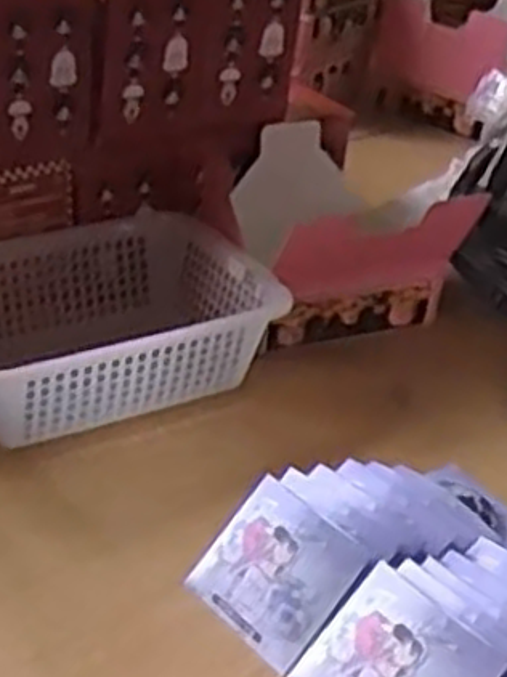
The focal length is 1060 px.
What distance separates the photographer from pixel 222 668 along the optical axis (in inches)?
23.56

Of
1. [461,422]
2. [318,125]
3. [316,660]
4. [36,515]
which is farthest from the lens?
[318,125]

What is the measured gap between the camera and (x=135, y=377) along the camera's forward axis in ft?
2.480

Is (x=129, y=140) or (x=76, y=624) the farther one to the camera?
(x=129, y=140)

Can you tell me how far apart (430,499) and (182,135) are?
0.376m

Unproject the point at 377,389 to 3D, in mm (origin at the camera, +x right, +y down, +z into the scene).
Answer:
(98, 42, 870)

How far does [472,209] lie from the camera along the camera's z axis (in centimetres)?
88.4

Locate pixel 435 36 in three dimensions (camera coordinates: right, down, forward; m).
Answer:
(0.204, -0.344, 1.285)

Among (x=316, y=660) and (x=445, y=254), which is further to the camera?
(x=445, y=254)

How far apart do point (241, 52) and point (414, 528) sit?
425 mm

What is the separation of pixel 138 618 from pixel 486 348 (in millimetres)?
421

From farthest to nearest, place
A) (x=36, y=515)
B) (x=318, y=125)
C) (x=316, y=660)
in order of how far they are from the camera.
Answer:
1. (x=318, y=125)
2. (x=36, y=515)
3. (x=316, y=660)

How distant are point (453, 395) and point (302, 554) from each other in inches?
11.67

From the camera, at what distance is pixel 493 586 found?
62.9 centimetres

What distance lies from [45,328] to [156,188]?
0.490ft

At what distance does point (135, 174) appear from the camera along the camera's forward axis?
0.881 m

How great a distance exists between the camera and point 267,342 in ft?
2.872

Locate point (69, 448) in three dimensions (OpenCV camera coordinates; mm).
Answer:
(-133, 80, 759)

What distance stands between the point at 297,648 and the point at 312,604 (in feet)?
0.088

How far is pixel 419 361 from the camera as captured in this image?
2.969ft

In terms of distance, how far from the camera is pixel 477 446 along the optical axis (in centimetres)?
81.8

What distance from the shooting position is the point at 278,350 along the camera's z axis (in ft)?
2.893

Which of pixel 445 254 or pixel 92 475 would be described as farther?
pixel 445 254
